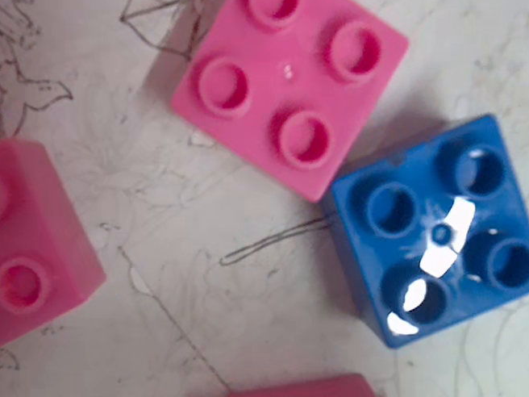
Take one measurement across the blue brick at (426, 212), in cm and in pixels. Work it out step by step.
Actual size: about 3.1 cm
Edge pixels: (401, 150), (469, 318)
Size in the image = sqrt((469 - 401)^2 + (318 - 150)^2) = 181 px
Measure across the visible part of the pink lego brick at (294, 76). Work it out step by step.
Actual size: about 3.1 cm
Edge pixels: (212, 26), (366, 120)
Size in the image = sqrt((366 - 212)^2 + (120 - 26)^2) = 180 px
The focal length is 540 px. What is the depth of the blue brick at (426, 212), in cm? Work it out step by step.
Depth = focal length * actual size / size in the image = 540 * 3.1 / 181 = 9.2 cm
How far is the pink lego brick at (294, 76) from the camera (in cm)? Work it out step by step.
Depth = focal length * actual size / size in the image = 540 * 3.1 / 180 = 9.3 cm
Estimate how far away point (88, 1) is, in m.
0.114
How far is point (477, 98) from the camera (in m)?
0.115
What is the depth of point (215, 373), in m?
0.121
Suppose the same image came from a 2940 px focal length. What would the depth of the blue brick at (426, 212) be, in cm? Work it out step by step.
Depth = focal length * actual size / size in the image = 2940 * 3.1 / 181 = 50.4 cm
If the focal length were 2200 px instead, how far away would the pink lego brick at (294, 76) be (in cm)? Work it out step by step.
Depth = focal length * actual size / size in the image = 2200 * 3.1 / 180 = 37.9 cm
